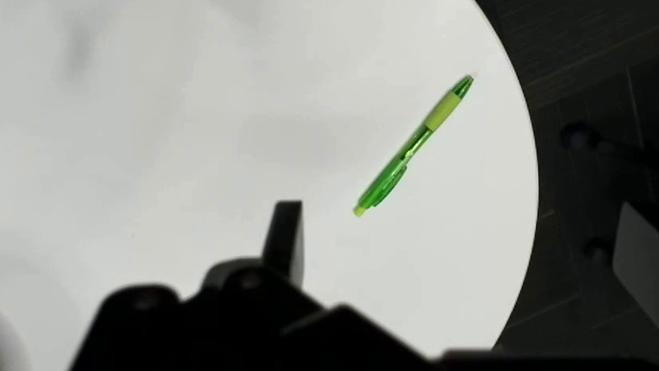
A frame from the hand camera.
Is pixel x=384, y=30 less than 50 centimetres out from the lens? -> yes
Is pixel x=469, y=251 less than 100 centimetres out from the lens? -> yes
Is pixel x=58, y=297 less than 29 centimetres out from the lens? -> no
Is pixel x=106, y=106 less than 75 centimetres out from the lens? -> yes
Is pixel x=190, y=187 less than 70 centimetres out from the lens? -> yes
Is pixel x=11, y=183 less than 78 centimetres out from the lens? -> yes
